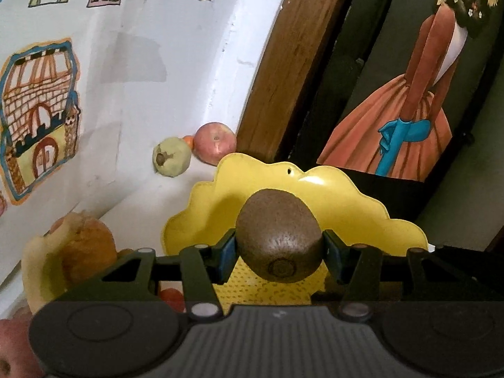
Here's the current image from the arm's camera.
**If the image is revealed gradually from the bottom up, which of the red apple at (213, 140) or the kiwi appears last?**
the red apple

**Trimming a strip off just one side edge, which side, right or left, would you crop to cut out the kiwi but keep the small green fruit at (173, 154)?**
right

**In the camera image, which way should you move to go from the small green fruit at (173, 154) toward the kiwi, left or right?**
right

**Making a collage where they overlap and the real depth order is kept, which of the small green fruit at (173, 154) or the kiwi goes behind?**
the small green fruit

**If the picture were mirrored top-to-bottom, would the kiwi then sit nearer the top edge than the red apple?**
yes

